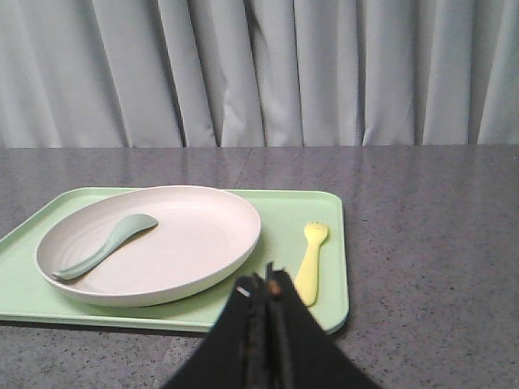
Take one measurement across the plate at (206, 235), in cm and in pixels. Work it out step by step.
True size ≈ 21.5 cm
Edges: (38, 267), (260, 226)
Size in pixels = √((260 - 38)² + (267 - 226)²) = 226 px
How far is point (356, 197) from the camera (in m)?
0.596
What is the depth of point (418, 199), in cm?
57.9
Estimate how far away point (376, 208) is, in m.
0.564
